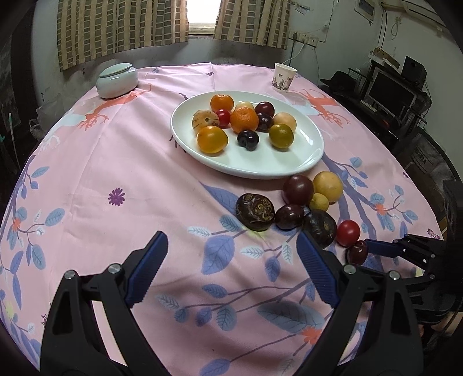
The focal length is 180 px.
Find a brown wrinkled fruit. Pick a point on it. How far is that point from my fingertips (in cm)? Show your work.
Where the fingertips would meet: at (231, 229), depth ~ 13.1 cm
Brown wrinkled fruit: at (255, 212), depth ~ 17.8 cm
Ahead = object depth - fingertip depth = 17.8 - 13.1 = 4.7 cm
Right of the fingertips ~ 2.4 cm
Down from the fingertips ~ -0.6 cm
Total distance = sqrt(ahead**2 + right**2 + down**2) = sqrt(4.7**2 + 2.4**2 + (-0.6)**2) = 5.3 cm
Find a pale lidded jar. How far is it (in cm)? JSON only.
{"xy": [117, 80], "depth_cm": 35.6}
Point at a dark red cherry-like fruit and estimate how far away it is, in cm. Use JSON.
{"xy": [357, 252], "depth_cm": 14.9}
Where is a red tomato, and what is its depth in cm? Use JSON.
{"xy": [348, 233], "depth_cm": 16.5}
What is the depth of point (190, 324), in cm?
11.4
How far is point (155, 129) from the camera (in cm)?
28.4
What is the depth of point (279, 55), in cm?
97.8
